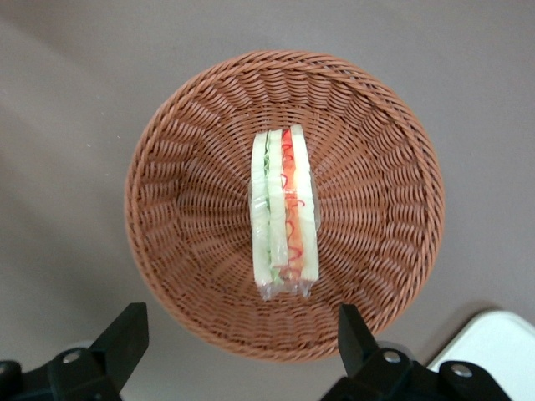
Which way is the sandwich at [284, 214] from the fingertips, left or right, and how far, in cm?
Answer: right: 2.4cm
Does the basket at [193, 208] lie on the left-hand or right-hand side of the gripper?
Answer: left
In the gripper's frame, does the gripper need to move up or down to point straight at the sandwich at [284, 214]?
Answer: up
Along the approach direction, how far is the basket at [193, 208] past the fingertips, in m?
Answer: approx. 0.186m
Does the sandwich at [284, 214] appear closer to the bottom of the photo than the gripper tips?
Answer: no
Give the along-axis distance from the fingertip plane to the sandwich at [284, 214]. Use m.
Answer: approx. 0.082m
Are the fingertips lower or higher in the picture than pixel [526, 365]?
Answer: higher
